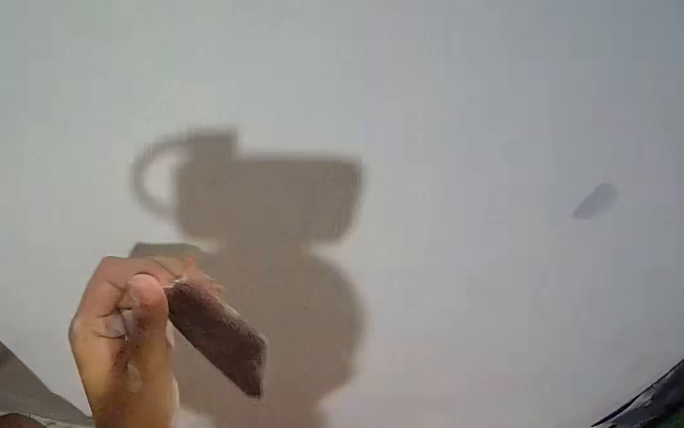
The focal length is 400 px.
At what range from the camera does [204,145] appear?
0.743 feet

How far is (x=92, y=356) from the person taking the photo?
16.0 centimetres

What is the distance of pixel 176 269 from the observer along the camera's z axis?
175 mm

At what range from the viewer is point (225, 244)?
27.5 centimetres

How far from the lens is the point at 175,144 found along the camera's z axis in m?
0.22

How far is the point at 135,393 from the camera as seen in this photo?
160 millimetres

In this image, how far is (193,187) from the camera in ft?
0.79

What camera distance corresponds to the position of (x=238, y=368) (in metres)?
0.20

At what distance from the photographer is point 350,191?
264 millimetres

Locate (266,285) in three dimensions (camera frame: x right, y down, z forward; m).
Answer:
(-0.060, 0.057, 0.314)
